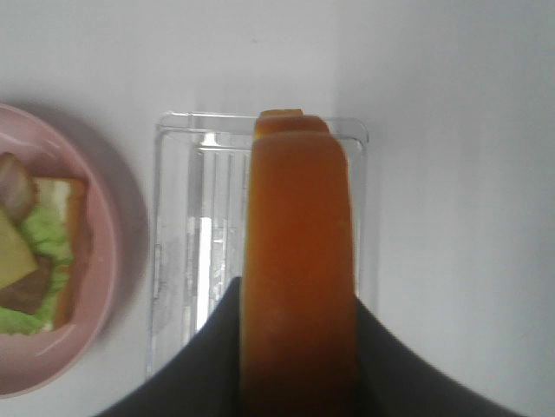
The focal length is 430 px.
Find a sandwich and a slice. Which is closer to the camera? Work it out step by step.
Sandwich: at (41, 208), depth ≈ 30.4 cm
Slice: at (297, 297), depth ≈ 7.1 cm
Compare the depths: 7.1 < 30.4
Closer to the camera: slice
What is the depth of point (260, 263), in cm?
7.2
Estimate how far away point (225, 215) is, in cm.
32.3
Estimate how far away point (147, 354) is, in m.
0.329
